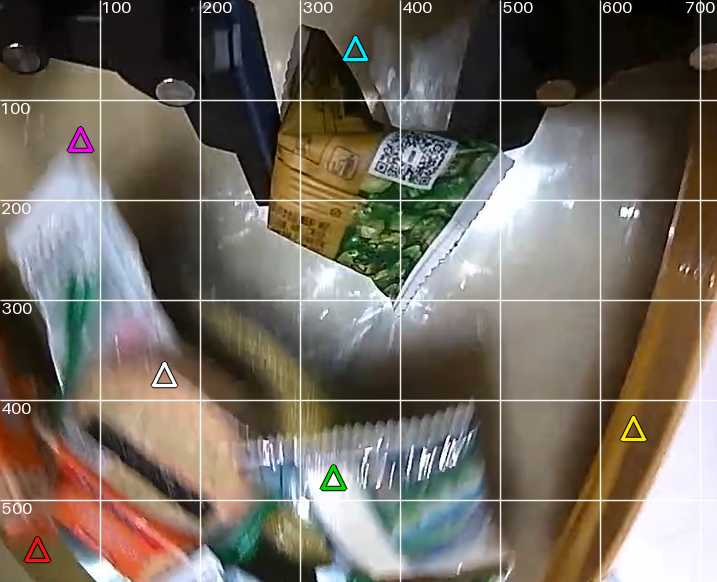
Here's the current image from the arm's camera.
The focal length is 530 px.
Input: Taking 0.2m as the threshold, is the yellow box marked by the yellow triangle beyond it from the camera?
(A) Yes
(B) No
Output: B
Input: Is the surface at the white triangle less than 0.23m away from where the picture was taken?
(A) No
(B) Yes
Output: B
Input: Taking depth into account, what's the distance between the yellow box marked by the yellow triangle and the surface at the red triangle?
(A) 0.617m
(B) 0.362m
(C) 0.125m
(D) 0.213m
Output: B
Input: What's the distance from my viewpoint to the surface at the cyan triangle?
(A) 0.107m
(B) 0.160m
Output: B
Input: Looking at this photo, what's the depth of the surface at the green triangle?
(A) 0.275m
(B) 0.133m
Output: B
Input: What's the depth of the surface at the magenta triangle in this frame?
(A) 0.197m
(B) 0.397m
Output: A
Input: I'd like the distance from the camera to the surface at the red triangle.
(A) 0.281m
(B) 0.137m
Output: A
